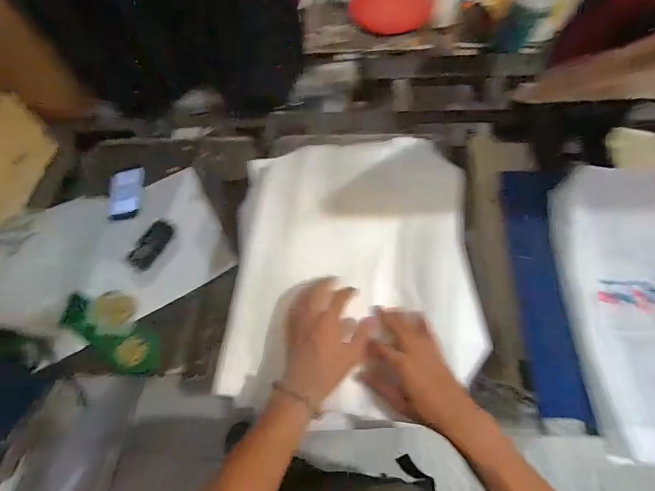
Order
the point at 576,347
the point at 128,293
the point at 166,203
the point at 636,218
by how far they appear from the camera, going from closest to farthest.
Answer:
the point at 576,347
the point at 636,218
the point at 128,293
the point at 166,203

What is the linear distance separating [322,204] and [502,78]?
2.492 ft

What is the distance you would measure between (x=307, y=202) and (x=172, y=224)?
329 millimetres

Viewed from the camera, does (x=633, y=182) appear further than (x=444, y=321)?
Yes

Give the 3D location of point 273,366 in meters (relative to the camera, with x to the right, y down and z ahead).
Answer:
(-0.075, 0.166, 0.508)

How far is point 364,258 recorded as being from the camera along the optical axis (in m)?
0.58

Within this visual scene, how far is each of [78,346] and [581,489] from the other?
153.3 centimetres

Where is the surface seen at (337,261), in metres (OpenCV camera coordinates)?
(0.016, 0.026, 0.585)

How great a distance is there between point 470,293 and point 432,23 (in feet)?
2.93

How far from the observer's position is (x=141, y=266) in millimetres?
722

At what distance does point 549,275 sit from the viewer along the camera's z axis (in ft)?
1.83

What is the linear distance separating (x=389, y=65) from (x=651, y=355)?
866mm

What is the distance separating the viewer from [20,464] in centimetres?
126.9

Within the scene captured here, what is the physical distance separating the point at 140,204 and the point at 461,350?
2.292 ft

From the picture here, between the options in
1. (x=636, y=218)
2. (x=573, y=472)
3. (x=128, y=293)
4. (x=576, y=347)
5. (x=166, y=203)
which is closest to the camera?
(x=576, y=347)

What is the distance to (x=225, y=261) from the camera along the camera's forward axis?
0.74 meters

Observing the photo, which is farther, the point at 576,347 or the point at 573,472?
the point at 573,472

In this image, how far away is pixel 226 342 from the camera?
520 millimetres

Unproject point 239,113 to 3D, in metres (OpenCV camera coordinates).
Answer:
(-0.212, -0.317, 0.885)

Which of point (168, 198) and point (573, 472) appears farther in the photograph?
point (573, 472)

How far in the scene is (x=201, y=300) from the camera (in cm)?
72.0

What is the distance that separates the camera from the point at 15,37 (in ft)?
2.40

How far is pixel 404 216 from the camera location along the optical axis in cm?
59.0
